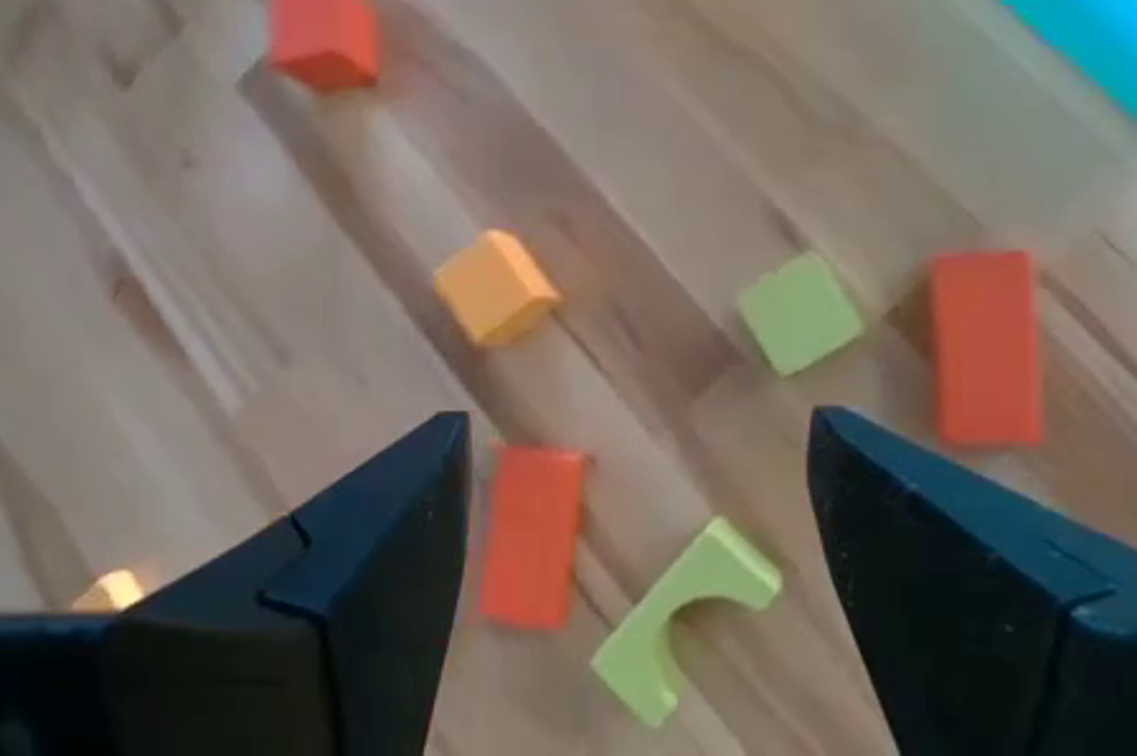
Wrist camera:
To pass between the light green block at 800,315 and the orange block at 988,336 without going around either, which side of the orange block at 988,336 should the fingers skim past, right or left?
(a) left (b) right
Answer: (a)
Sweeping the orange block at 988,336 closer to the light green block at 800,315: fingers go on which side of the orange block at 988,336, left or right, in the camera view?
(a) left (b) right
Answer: (b)
